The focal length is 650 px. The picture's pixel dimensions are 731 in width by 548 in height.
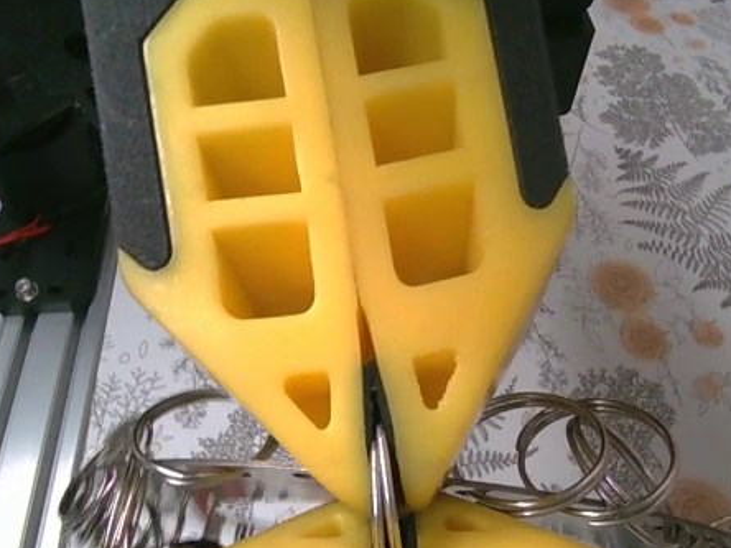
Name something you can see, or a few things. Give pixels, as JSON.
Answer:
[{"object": "keyring", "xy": [381, 492]}]

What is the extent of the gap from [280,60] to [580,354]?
335mm

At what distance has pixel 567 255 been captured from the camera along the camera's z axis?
42.0cm

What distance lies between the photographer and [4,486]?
33.0cm

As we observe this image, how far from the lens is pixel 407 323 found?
71 millimetres

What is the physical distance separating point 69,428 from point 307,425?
32.5cm

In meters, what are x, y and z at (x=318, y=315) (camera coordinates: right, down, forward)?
(-0.005, 0.004, 0.071)

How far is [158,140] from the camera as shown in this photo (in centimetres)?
7.3

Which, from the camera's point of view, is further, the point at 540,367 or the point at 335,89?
the point at 540,367

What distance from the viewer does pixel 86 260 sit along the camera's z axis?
41.1 centimetres

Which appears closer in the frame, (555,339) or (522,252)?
(522,252)

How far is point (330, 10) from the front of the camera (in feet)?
0.245

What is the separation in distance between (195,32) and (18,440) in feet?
1.109

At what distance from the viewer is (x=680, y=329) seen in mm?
381

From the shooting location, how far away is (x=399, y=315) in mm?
71

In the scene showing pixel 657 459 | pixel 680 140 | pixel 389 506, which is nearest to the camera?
pixel 389 506

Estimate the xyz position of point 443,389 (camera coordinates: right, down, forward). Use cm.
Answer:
(0.9, 1.4, 7.5)

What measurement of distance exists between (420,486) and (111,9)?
66 mm
